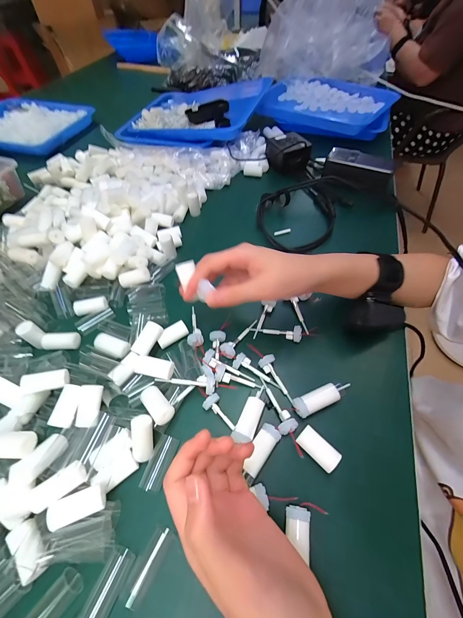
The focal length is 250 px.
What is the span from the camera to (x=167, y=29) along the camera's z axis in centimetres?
80.8

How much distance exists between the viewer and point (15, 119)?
28.09 inches

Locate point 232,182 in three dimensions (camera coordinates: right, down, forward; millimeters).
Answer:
(2, -275, 552)

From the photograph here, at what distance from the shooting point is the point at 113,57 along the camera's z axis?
111.6 centimetres

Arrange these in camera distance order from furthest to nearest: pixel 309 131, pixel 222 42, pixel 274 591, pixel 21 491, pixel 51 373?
1. pixel 222 42
2. pixel 309 131
3. pixel 51 373
4. pixel 21 491
5. pixel 274 591

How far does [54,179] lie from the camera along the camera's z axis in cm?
55.1

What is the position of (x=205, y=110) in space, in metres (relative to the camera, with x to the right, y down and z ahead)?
(-0.068, -0.517, 0.658)

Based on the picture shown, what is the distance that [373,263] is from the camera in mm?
288

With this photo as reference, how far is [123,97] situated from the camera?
3.836 ft

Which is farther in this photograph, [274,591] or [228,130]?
[228,130]

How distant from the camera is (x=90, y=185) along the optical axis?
0.538m

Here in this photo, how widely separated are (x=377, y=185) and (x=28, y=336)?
2.032ft

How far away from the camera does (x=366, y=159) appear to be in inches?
19.61

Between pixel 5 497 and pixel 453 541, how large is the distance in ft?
1.547

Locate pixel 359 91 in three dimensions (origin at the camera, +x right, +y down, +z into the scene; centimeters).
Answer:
(36.2, -61.7, 71.8)

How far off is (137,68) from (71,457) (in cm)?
137.4

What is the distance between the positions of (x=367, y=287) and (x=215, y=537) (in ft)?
0.902

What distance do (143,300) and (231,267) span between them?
0.163 metres

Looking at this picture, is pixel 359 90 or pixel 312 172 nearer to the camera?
pixel 312 172

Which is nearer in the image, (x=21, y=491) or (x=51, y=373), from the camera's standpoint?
(x=21, y=491)

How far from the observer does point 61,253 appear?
37.1cm

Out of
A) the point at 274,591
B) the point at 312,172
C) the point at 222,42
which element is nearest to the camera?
the point at 274,591

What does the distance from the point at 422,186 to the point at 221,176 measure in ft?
6.514
